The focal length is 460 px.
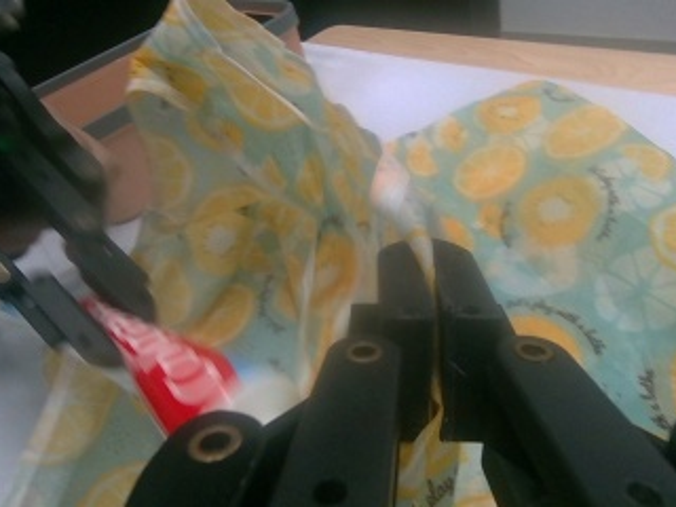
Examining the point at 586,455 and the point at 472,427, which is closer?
the point at 586,455

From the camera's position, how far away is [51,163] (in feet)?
0.602

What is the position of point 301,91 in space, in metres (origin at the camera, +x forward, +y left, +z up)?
(0.195, 0.015, 0.068)

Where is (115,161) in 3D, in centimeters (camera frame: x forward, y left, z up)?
(37.6, 17.4, 7.2)

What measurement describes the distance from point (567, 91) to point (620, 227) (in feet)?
0.436

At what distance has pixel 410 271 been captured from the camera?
9.6 centimetres

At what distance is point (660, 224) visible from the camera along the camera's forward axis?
210mm

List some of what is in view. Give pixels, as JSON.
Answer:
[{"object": "lemon-print bag", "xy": [282, 199]}]

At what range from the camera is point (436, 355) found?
8.1 cm

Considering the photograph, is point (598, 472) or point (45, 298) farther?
point (45, 298)

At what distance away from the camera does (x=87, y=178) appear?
0.613 feet

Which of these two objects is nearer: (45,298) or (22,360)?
(45,298)

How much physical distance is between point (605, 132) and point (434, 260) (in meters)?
0.228

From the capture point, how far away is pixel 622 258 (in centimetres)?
21.4

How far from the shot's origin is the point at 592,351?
0.639 feet

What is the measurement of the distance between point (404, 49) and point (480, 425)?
526 mm

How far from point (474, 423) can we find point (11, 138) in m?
0.191

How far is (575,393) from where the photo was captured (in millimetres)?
59
